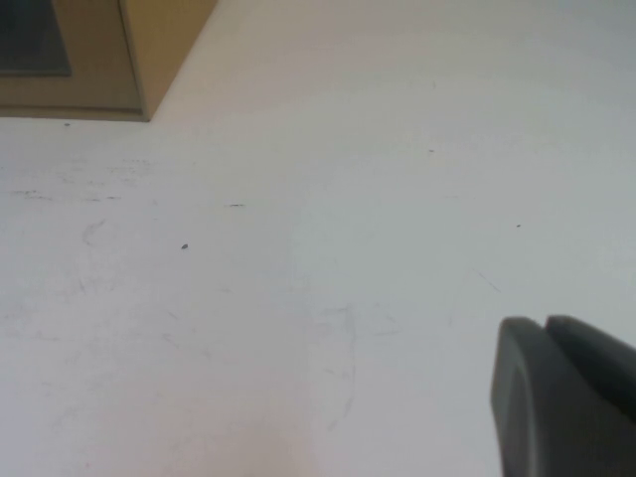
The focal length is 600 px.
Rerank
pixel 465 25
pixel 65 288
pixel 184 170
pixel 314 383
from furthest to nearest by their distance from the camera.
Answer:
pixel 465 25, pixel 184 170, pixel 65 288, pixel 314 383

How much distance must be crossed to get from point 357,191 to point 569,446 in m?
0.321

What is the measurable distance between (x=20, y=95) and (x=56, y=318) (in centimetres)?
22.7

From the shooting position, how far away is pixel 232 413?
261 millimetres

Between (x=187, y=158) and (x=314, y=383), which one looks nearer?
(x=314, y=383)

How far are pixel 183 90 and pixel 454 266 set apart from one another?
0.285 metres

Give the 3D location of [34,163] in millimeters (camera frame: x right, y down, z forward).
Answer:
(-190, -57, 417)

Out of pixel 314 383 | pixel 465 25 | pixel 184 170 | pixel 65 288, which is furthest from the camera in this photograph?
pixel 465 25

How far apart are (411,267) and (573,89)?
0.259 meters

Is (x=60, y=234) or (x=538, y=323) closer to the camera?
(x=538, y=323)

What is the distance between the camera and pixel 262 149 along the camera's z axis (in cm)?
42.7

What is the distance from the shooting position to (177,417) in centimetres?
26.1

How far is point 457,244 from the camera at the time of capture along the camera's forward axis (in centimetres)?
34.4

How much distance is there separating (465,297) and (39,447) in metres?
0.210

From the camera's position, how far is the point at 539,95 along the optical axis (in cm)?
47.9

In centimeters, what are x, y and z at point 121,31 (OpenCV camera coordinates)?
(-12.6, -14.4, 40.6)

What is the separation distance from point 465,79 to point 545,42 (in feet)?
0.372

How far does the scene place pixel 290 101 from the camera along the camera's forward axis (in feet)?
1.576

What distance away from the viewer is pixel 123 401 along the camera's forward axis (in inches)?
10.53

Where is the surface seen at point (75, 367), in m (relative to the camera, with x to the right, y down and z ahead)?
(-0.110, 0.057, 0.283)

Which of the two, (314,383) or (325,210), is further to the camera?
(325,210)

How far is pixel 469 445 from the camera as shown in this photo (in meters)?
0.248

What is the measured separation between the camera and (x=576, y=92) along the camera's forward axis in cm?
48.1
